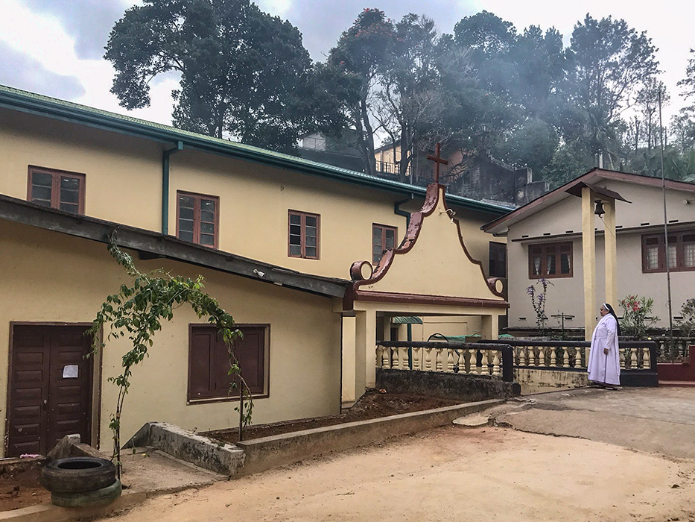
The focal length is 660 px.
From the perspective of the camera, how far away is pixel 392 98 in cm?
4420

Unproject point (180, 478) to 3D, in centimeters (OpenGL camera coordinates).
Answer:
(-181, -236, -719)

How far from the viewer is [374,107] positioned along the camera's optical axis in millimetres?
44863

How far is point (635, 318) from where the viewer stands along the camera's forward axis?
691 inches

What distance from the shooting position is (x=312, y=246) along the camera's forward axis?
54.8ft

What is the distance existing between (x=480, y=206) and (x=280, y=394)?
457 inches

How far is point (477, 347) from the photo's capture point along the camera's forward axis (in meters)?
11.8

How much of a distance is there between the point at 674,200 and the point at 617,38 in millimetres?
37878

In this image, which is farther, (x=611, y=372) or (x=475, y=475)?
(x=611, y=372)

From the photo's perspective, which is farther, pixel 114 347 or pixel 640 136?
pixel 640 136

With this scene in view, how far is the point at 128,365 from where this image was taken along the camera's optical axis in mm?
7186

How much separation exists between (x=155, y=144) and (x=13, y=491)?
8.62 meters

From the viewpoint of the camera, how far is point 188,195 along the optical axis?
1450 cm

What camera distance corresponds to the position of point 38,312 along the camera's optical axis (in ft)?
33.2

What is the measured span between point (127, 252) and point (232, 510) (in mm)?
6018

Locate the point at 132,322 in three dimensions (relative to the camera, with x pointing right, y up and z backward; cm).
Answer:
(-238, -68, -731)

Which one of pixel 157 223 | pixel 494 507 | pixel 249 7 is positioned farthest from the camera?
pixel 249 7

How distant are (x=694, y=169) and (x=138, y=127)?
96.3 ft

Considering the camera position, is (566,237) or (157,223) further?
(566,237)

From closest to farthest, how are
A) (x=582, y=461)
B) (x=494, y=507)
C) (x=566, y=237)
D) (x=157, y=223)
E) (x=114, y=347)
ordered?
(x=494, y=507) < (x=582, y=461) < (x=114, y=347) < (x=157, y=223) < (x=566, y=237)

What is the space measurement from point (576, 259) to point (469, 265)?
284 inches

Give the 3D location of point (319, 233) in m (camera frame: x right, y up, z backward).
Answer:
(-0.72, 0.71, -16.82)

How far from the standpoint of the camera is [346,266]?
56.8 ft
